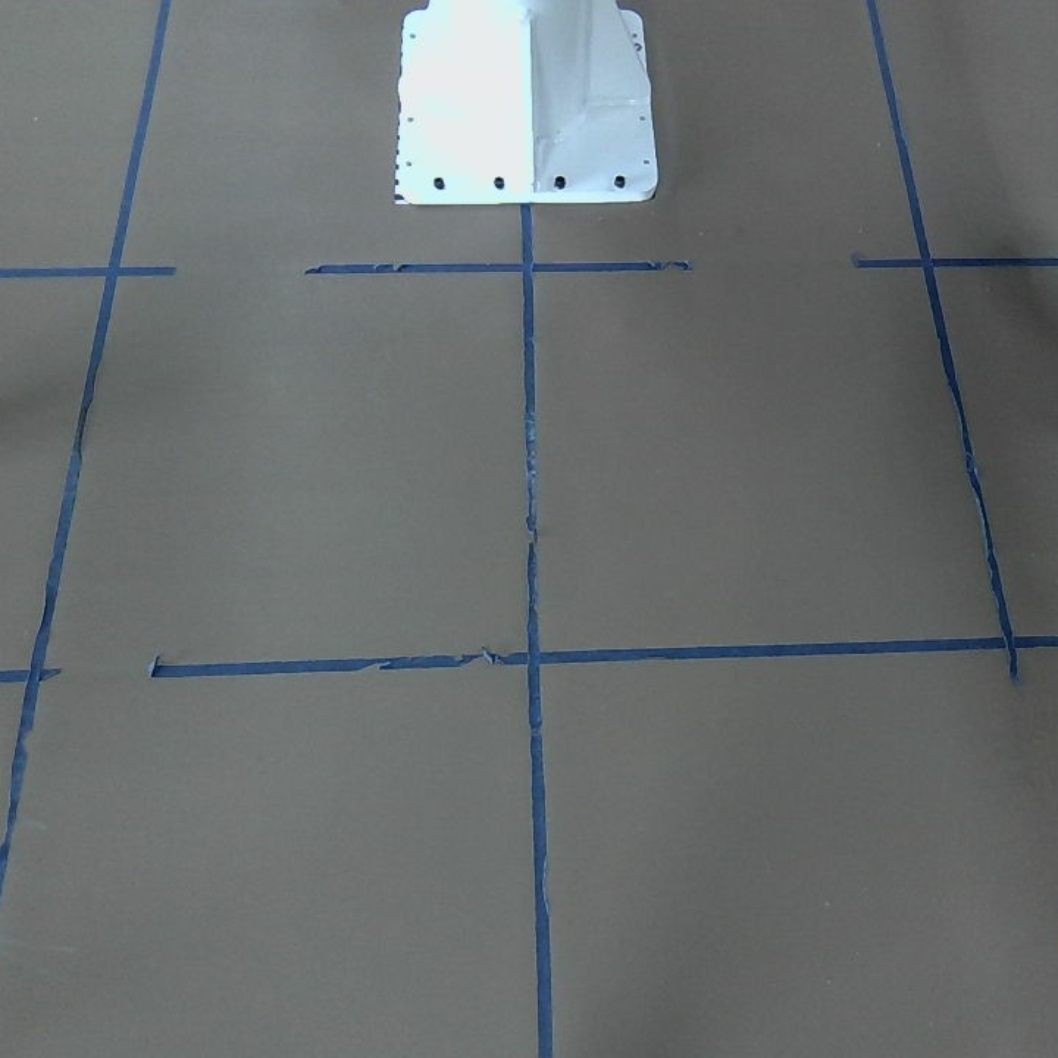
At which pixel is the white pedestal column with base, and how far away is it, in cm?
(500, 102), 99.5 cm
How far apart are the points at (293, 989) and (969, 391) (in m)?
0.772
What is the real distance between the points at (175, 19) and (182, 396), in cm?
48.9
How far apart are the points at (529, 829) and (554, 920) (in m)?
0.069
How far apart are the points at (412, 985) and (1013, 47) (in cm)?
114.3
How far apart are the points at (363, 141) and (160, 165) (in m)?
0.203
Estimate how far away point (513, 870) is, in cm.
76.9
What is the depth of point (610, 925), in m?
0.753
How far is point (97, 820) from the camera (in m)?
0.769
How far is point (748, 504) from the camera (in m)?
0.902
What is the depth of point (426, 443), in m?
0.914
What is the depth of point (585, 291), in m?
0.985
